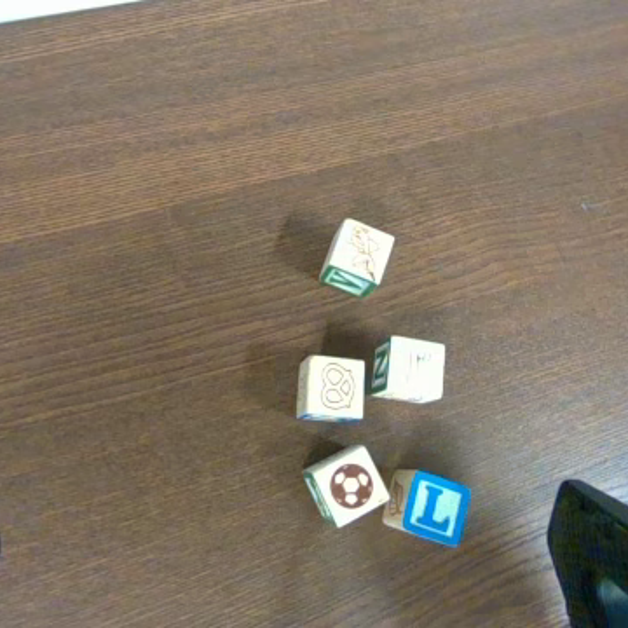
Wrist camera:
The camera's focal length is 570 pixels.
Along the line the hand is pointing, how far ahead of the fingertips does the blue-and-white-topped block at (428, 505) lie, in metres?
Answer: roughly 0.141 m
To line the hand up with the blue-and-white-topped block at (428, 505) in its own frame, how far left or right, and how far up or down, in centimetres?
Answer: 7.5 cm right, 13.7 cm down
